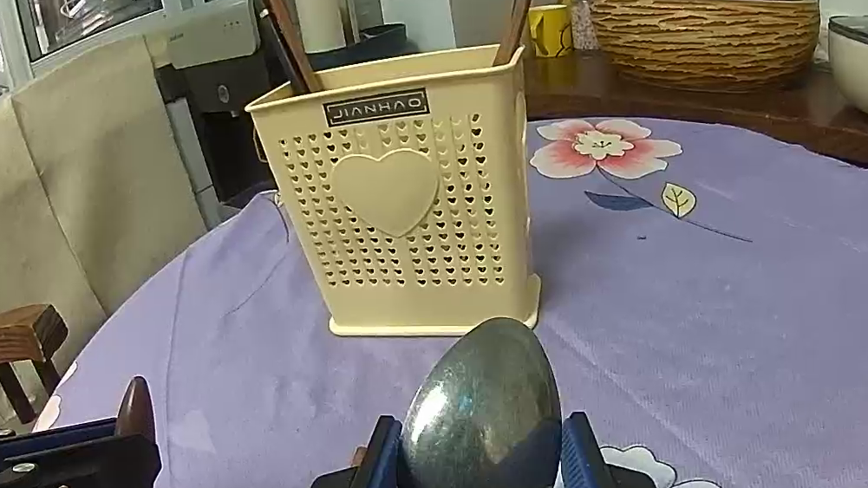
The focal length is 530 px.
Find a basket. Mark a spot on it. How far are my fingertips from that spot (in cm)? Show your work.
Where the fingertips would meet: pixel (489, 438), depth ≈ 12.9 cm
Basket: pixel (396, 167), depth ≈ 25.6 cm
Ahead = object depth - fingertip depth = 25.6 - 12.9 = 12.7 cm
Right of the fingertips ≈ -4.5 cm
Down from the fingertips ≈ -9.8 cm
Distance = √(ahead² + right² + down²) = √(12.7² + (-4.5)² + (-9.8)²) = 16.7 cm
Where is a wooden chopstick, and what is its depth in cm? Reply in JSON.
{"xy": [280, 15], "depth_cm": 27.7}
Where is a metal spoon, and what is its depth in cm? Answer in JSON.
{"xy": [483, 426], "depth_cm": 11.5}
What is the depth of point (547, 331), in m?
0.309
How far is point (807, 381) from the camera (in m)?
0.238
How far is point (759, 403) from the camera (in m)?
0.235
